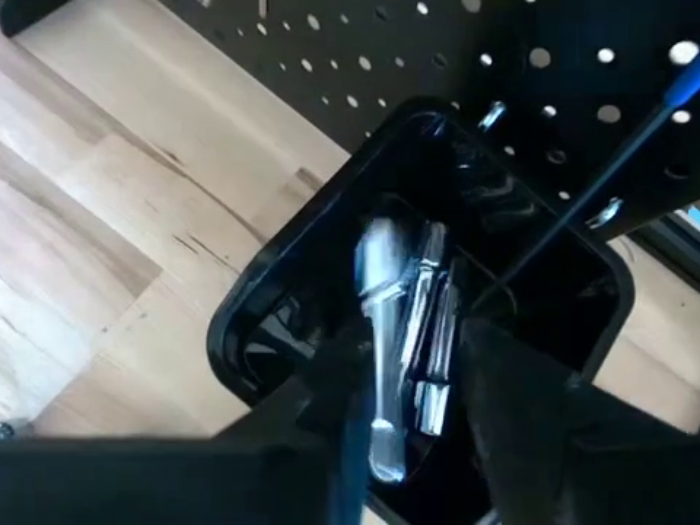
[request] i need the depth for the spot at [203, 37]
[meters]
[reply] 0.267
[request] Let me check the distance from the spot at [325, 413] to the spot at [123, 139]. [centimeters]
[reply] 22.9
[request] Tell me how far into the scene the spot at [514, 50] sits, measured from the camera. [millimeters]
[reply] 137
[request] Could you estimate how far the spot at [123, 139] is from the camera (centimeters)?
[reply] 24.5
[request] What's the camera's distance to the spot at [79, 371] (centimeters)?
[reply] 21.5
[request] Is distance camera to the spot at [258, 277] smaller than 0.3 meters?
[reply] yes
